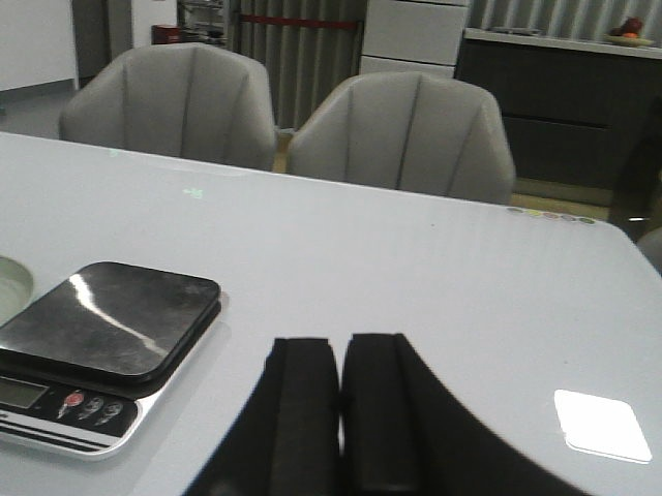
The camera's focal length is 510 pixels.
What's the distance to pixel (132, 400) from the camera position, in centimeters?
Somewhere near 35.2 cm.
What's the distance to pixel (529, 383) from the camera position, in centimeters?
Somewhere near 44.2 cm.
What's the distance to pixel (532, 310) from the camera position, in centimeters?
Somewhere near 55.4 cm.
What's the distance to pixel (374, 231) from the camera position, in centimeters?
Somewhere near 70.9 cm.
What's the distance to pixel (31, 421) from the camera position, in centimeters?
Somewhere near 33.1 cm.
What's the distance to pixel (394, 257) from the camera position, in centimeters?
Somewhere near 64.1 cm.
